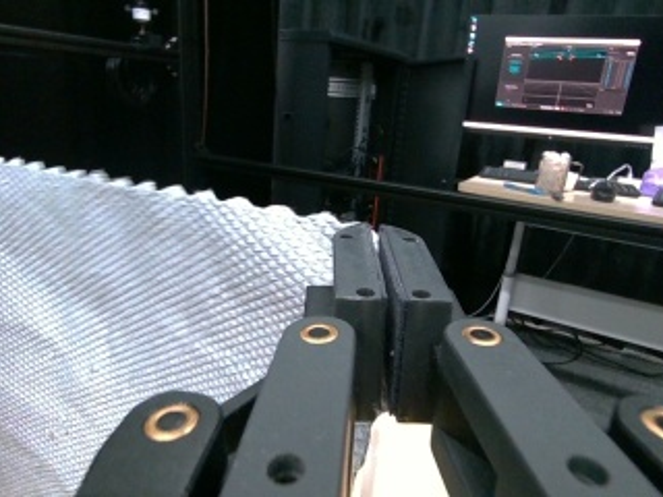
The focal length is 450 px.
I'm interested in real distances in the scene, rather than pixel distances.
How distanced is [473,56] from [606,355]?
1284 millimetres

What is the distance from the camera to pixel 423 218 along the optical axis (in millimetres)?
1714

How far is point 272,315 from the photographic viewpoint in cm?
13.5

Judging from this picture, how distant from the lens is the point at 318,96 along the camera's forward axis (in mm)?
1532

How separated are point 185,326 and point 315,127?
4.862ft

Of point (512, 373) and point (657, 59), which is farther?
point (657, 59)

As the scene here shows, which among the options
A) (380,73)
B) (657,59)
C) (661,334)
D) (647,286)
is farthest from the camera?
(380,73)

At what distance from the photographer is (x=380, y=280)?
0.287 ft

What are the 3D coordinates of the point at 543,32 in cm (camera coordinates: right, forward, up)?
(64.5, 135.0, 65.8)

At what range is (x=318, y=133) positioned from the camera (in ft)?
5.162

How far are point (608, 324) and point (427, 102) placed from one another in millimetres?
1001

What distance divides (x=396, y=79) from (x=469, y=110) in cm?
54.8

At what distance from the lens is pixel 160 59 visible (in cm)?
132.8

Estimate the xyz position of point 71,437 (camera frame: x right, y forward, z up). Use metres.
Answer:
(-0.104, 0.181, -0.076)

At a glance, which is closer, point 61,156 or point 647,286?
point 61,156

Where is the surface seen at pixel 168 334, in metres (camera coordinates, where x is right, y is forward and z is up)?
(-0.057, 0.159, -0.030)

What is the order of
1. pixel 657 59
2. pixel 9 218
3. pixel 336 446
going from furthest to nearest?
pixel 657 59 > pixel 9 218 > pixel 336 446

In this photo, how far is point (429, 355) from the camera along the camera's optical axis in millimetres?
78

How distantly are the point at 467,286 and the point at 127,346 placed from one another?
1.958 m

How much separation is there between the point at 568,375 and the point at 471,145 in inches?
38.88

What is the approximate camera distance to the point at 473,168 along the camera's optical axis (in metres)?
1.917

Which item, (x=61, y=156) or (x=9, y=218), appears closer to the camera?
(x=9, y=218)

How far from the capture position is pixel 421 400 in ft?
0.263
